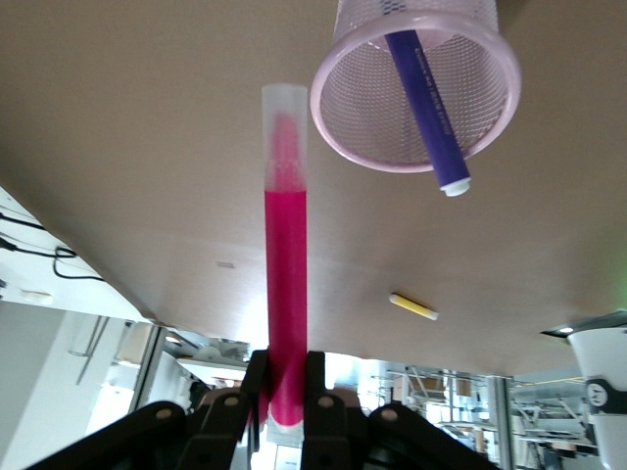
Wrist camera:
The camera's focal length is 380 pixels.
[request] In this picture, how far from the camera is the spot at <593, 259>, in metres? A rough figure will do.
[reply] 0.46 m.
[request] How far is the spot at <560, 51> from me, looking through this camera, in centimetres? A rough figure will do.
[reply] 23 cm.
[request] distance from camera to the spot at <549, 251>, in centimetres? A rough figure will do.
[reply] 46 cm.
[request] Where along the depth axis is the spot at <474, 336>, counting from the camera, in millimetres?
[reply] 855 mm.
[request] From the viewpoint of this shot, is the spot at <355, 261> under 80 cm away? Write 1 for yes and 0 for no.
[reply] 1
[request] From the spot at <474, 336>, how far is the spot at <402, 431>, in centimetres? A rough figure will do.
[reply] 84 cm.
